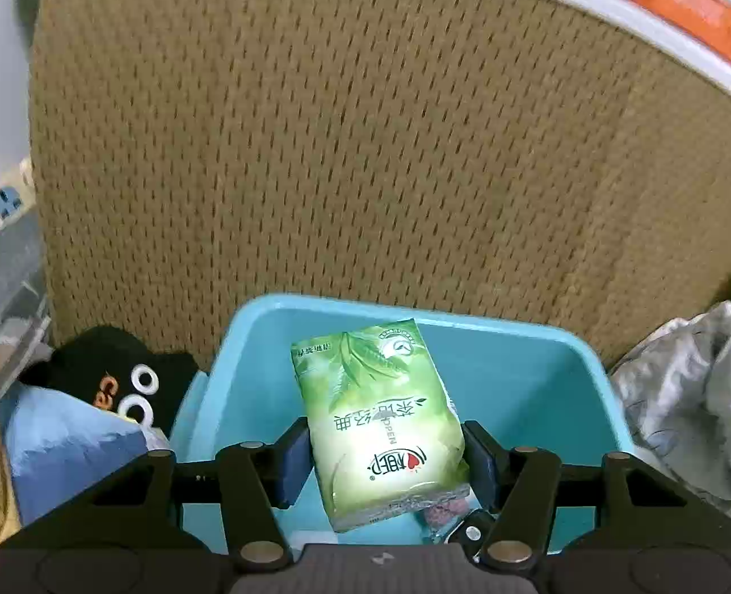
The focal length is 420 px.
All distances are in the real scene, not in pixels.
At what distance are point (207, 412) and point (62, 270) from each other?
0.29 meters

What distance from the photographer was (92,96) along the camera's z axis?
0.915 ft

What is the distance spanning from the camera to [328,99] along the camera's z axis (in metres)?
0.30

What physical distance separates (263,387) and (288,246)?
0.413 ft

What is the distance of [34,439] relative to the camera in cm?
23.6

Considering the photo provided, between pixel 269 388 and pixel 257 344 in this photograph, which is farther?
pixel 269 388

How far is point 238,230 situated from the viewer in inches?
13.86

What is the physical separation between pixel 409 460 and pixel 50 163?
0.40m

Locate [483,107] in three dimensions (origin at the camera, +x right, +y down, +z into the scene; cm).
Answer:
(9.2, -15.3, 30.6)

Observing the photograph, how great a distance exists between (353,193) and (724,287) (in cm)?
47.0

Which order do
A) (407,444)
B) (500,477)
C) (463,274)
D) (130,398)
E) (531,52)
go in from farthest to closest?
(463,274)
(130,398)
(531,52)
(407,444)
(500,477)

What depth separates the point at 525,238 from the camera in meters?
0.36

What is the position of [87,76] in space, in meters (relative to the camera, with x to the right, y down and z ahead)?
(-0.239, -0.192, 0.269)

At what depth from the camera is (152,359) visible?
354 millimetres

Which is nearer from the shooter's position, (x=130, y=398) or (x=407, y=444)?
(x=407, y=444)

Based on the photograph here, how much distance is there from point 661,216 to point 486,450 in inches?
15.02

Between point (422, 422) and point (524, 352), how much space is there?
20.0cm

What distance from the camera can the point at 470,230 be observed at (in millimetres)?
359

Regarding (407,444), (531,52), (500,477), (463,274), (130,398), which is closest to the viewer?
(500,477)

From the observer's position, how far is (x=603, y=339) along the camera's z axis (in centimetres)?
40.3

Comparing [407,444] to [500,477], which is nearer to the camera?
[500,477]

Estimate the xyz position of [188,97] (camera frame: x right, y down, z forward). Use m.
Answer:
(-0.142, -0.161, 0.291)

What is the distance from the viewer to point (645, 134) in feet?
1.01
